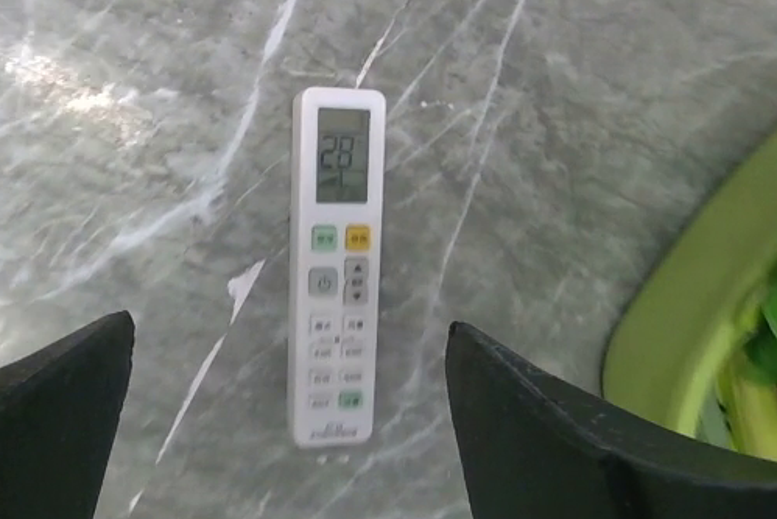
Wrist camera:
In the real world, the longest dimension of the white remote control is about 15 cm.
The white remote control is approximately 4 cm in width.
